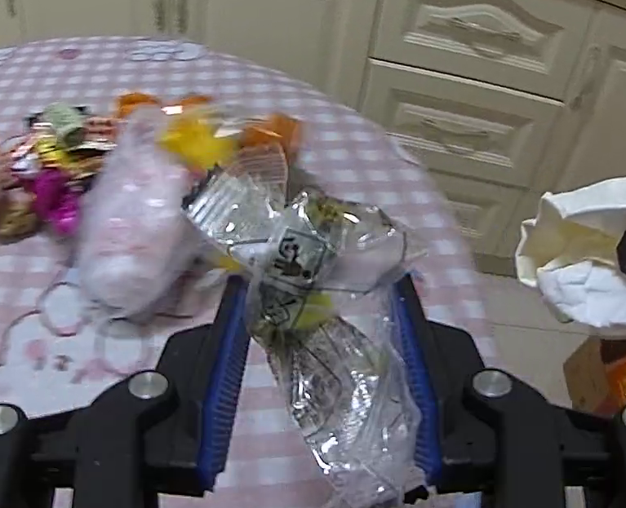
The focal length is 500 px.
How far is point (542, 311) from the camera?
1.21 metres

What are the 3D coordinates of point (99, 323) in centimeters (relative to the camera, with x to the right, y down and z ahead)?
(-10.7, 3.8, 23.8)

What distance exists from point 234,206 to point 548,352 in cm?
118.0

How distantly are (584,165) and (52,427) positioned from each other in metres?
1.13

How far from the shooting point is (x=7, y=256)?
255 mm

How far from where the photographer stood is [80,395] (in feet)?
0.69

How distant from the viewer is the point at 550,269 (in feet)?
0.59

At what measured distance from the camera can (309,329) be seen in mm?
123

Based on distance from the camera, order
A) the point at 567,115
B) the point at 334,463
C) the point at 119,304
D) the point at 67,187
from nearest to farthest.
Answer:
the point at 334,463
the point at 119,304
the point at 67,187
the point at 567,115

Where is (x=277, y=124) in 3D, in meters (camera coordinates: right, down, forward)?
(-0.021, -0.076, 0.289)

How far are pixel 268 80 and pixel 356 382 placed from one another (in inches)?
14.36

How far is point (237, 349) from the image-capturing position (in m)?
0.10

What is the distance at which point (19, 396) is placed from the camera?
201mm

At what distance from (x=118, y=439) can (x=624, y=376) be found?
1.08 metres

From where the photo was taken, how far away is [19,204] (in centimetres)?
26.3

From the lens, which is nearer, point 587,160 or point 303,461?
point 303,461

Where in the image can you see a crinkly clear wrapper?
(335,310)

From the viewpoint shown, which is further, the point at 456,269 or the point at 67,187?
the point at 456,269
